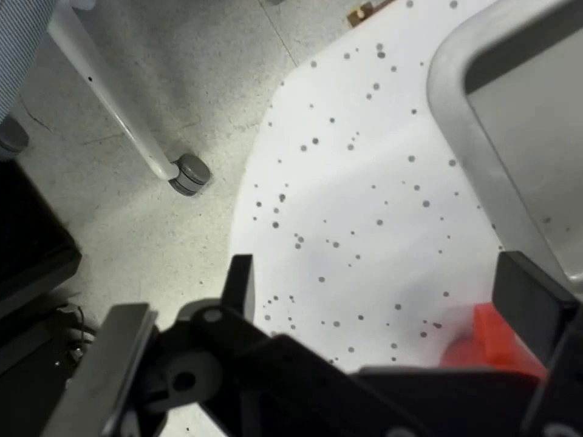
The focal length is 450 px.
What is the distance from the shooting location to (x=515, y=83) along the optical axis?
24.8 cm

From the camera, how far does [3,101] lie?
38.4 cm

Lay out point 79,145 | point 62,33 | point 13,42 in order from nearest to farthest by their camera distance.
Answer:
point 13,42 → point 62,33 → point 79,145

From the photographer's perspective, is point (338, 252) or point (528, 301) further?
point (338, 252)

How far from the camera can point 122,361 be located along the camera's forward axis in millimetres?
95

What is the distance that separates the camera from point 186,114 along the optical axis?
802 millimetres

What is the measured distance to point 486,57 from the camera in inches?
7.68

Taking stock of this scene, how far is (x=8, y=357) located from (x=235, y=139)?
556mm

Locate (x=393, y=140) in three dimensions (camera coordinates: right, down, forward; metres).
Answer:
(0.047, -0.036, 0.206)

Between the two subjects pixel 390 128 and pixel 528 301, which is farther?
pixel 390 128

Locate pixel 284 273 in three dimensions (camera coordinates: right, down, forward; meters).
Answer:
(-0.004, 0.029, 0.234)

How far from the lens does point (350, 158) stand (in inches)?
8.33

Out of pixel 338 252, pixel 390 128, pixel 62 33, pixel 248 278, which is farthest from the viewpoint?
pixel 62 33

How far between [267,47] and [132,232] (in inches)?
17.37

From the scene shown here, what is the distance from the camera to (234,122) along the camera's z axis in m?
0.785

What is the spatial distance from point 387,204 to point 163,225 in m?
0.721

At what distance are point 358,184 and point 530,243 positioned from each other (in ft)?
0.269

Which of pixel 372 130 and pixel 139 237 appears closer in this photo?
pixel 372 130

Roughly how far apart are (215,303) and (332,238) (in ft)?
0.368

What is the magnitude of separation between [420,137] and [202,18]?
2.165 ft

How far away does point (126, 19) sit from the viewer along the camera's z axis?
78.8cm

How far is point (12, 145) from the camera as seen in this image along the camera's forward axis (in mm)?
877

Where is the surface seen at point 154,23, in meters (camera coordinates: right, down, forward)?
(-0.237, -0.337, 0.778)
